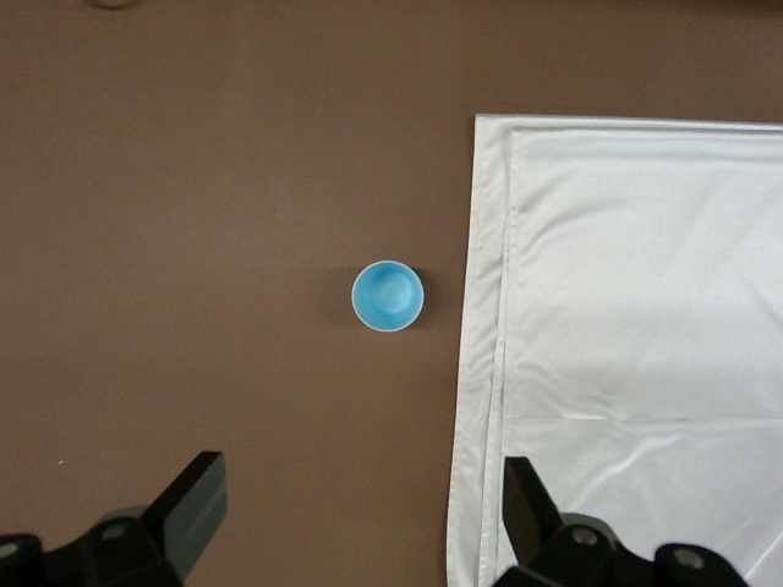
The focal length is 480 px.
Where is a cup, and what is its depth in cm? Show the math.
Pixel: (388, 296)
Edge pixels: (387, 261), (387, 332)
Size in pixels = 332 - 261 = 71 px
Physical size ~ 8.4 cm
Distance from the camera = focal length * physical size / size in pixels = 480 * 8.4 / 71 = 56.8 cm
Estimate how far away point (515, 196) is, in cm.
57.2
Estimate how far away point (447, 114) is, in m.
0.572
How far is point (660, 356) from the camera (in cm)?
57.6
